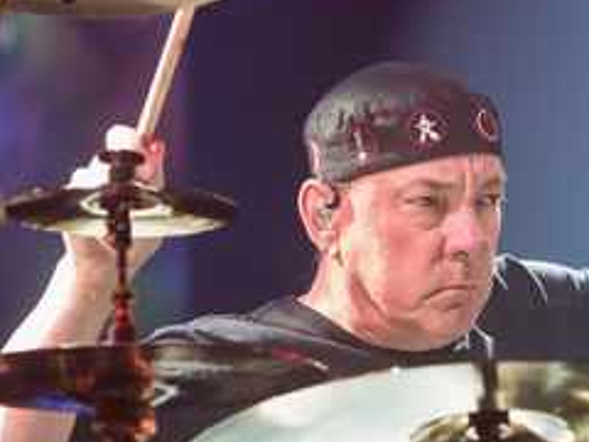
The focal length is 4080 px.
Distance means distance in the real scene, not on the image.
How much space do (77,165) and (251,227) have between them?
44 centimetres

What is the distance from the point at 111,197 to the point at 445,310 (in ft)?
9.17

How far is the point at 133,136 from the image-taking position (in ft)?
20.7

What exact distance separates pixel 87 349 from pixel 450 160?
312cm

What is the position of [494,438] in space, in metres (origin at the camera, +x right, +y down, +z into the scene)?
(0.26, 0.28, 5.24)

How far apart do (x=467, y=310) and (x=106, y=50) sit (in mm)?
1683

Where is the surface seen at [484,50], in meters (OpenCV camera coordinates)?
(0.47, -0.42, 10.14)

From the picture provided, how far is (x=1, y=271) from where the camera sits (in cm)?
924

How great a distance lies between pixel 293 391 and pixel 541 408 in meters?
0.35

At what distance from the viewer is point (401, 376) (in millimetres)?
5052

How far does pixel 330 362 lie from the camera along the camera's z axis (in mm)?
8080

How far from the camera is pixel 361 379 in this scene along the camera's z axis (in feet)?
16.6

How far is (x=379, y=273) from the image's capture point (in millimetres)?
8218

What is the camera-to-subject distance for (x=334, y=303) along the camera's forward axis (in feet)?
27.8

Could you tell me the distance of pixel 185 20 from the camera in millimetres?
7019

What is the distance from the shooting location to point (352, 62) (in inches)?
388

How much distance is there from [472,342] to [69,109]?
4.59ft

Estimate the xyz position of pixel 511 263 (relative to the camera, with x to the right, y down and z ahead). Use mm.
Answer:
(472, 93, 8862)
